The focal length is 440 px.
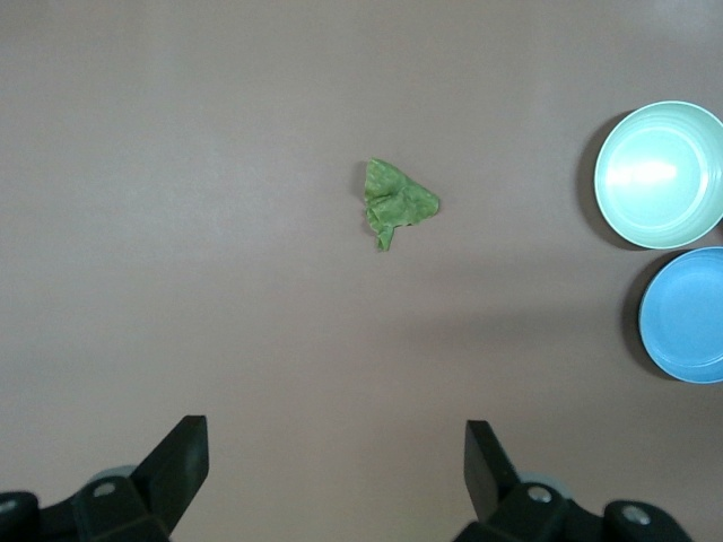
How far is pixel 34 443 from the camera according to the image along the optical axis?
642 millimetres

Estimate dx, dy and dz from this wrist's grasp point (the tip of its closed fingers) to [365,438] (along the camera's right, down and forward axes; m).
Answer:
(0.011, 0.180, 0.486)

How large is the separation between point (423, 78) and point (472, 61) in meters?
0.072

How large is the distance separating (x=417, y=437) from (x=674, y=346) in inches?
15.83

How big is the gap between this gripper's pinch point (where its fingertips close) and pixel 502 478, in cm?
6.9

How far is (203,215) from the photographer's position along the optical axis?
0.611 metres

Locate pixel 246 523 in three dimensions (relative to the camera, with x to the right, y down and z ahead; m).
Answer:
(-0.180, 0.377, 0.662)

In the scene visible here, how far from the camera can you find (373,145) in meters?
0.605

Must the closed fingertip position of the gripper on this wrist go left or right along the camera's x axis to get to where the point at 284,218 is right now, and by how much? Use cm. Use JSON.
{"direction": "left", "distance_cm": 10.3}

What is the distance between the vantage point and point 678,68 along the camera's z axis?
601 mm

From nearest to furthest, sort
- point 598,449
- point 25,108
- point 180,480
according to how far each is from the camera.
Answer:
point 180,480
point 25,108
point 598,449

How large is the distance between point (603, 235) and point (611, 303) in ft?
0.329

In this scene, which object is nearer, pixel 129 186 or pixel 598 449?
pixel 129 186

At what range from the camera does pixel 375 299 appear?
629 mm

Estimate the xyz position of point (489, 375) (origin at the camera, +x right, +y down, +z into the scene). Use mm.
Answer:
(184, 147, 644)

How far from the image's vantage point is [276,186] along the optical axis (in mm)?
609

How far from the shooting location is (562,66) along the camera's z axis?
1.961 ft

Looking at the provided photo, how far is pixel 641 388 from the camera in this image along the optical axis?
0.650m

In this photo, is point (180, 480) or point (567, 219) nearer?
point (180, 480)

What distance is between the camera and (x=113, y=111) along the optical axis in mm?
594

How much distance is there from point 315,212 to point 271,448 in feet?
1.164

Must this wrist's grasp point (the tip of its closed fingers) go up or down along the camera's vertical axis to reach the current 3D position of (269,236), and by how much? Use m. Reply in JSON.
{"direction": "up", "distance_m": 0.117}

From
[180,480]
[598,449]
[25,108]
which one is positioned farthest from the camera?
[598,449]

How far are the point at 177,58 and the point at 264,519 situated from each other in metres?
0.678

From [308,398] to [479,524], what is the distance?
57.9cm

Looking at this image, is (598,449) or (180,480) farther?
(598,449)

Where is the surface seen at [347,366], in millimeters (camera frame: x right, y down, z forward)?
(-26, 132, 638)
